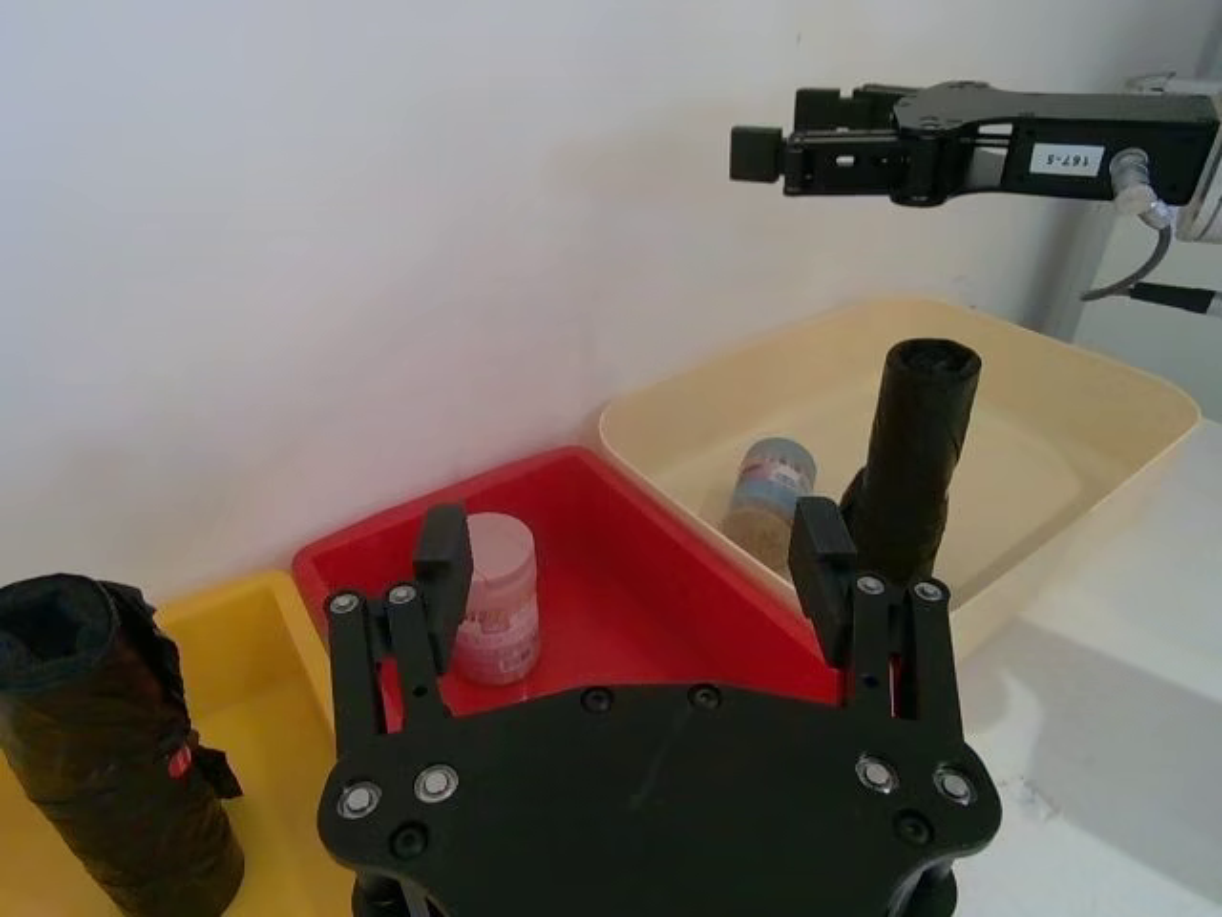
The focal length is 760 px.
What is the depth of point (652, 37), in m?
0.395
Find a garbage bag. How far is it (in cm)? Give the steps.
Pixel: (892, 507)
Edges: (869, 446), (953, 470)
Apparent span = √((953 − 869)² + (470 − 446)²) = 87 px
Physical span ≈ 4.0 cm
Depth = focal length × physical span / apparent span = 760 × 4.0 / 87 = 34.9 cm
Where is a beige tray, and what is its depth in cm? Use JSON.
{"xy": [1072, 425], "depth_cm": 57.3}
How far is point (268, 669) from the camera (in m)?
0.382
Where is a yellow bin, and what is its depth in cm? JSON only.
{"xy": [256, 669], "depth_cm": 37.8}
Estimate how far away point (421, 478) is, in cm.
43.0
